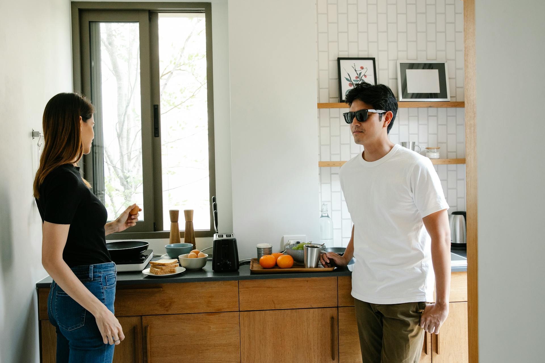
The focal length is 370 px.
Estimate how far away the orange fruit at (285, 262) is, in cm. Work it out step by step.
Edges: (276, 261), (293, 261)
Real size ≈ 10.3 cm
Apparent size = 293 - 276 = 17 px
Distance from the camera = focal length · real size / apparent size = 370 · 10.3 / 17 = 224.2 cm
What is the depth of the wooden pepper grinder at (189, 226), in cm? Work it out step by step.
Edges: (190, 209), (192, 249)
Real size ≈ 29.3 cm
Apparent size = √((192 - 190)² + (249 - 209)²) = 40 px
Distance from the camera = focal length · real size / apparent size = 370 · 29.3 / 40 = 271.0 cm
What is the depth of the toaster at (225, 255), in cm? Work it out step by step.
Edges: (225, 233), (225, 271)
Real size ≈ 23.2 cm
Apparent size = 271 - 233 = 38 px
Distance from the camera = focal length · real size / apparent size = 370 · 23.2 / 38 = 225.9 cm
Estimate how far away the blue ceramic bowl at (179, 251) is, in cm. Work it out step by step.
Edges: (165, 247), (193, 246)
Real size ≈ 18.6 cm
Apparent size = √((193 - 165)² + (247 - 246)²) = 28 px
Distance from the camera = focal length · real size / apparent size = 370 · 18.6 / 28 = 245.8 cm
